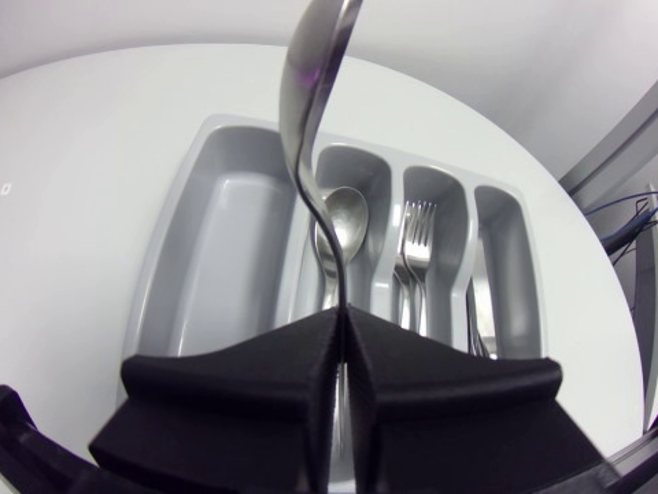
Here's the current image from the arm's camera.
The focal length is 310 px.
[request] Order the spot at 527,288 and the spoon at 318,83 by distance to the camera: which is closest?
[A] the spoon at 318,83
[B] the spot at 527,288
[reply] [A] the spoon at 318,83
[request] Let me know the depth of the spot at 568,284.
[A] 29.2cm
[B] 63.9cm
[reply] [A] 29.2cm
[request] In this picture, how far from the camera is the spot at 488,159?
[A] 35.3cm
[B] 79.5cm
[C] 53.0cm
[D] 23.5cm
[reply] [A] 35.3cm
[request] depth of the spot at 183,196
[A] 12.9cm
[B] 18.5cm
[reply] [B] 18.5cm
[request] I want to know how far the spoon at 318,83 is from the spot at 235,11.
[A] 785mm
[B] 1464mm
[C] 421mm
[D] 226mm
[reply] [C] 421mm
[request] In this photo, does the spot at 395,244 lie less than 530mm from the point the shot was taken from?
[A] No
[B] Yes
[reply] [B] Yes
